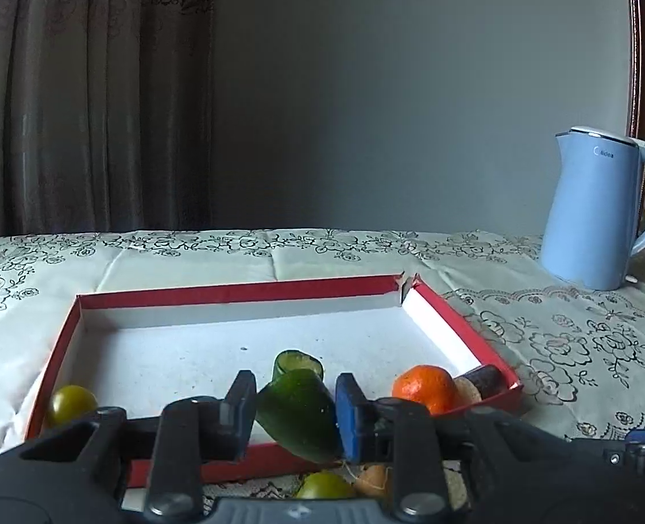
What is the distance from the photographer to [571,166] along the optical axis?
55.3 cm

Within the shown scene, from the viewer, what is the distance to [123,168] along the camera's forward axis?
898 mm

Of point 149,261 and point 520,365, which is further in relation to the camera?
point 149,261

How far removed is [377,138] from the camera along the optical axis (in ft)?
3.849

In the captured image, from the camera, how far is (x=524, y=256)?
641mm

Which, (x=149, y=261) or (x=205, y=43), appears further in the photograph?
(x=205, y=43)

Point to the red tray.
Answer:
(219, 469)

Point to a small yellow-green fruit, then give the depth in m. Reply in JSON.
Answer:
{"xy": [72, 404], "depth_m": 0.206}

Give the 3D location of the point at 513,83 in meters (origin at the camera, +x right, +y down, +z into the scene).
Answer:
(0.528, -0.491, 1.017)

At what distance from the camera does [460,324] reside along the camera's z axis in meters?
0.346

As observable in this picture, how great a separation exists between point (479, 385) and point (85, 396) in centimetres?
24.8

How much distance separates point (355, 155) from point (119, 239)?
0.791 metres

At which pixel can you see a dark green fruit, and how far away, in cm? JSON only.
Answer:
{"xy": [302, 420], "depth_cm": 13.9}

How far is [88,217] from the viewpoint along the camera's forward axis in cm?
80.9

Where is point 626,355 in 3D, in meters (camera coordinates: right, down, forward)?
(0.326, 0.095, 0.363)

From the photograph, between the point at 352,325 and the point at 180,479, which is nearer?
the point at 180,479

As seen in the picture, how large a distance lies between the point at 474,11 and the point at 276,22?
1.910 ft

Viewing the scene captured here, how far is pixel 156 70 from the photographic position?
3.375 ft

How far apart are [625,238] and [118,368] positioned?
2.175 ft

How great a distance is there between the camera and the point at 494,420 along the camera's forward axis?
3.48 inches
